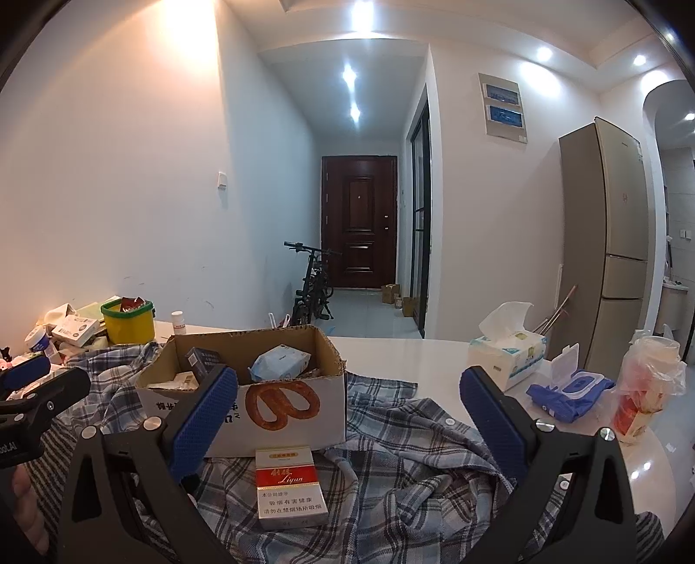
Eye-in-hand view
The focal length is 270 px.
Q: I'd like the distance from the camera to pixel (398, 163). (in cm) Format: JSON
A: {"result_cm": 381.0}
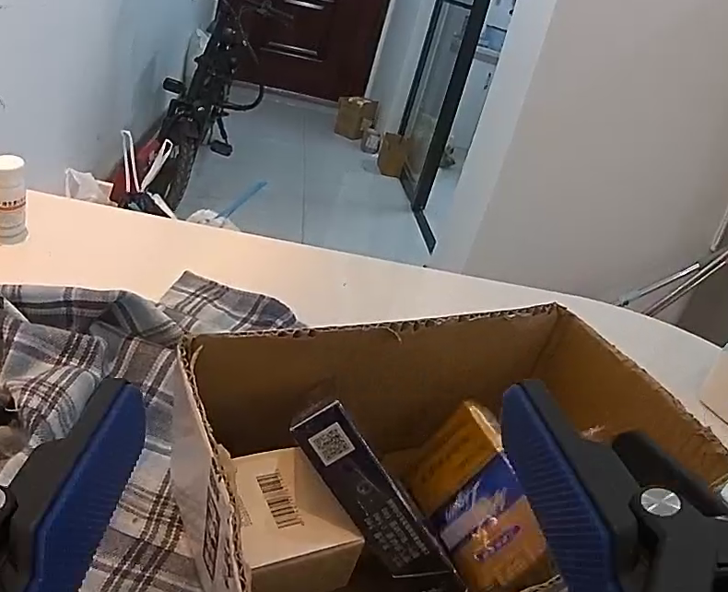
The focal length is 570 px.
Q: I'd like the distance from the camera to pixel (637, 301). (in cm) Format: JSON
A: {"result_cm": 174.9}
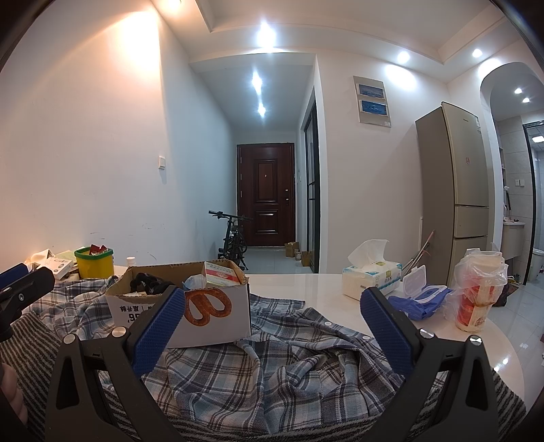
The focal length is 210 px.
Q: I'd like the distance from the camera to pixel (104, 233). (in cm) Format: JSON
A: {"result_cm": 80.4}
